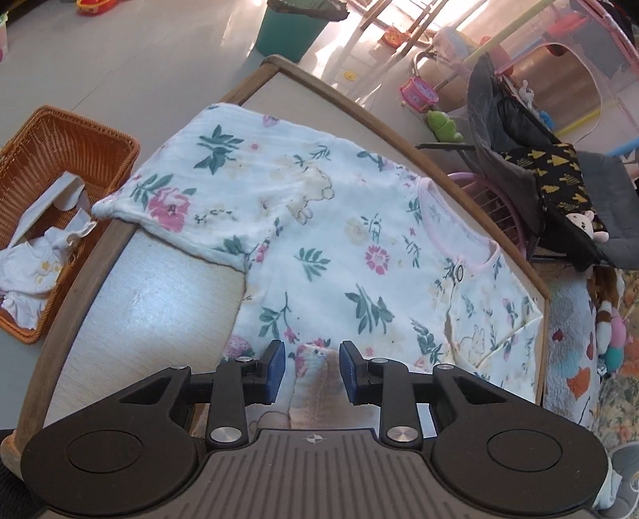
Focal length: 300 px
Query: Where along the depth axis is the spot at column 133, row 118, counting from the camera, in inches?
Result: 23.7 inches
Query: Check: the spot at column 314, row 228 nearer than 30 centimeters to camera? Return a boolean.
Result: true
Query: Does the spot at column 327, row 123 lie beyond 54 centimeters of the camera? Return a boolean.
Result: false
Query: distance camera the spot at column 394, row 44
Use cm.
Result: 130.4 centimeters
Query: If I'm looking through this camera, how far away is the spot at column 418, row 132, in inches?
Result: 44.1 inches
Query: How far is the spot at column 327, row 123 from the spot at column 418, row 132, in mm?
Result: 1092 millimeters
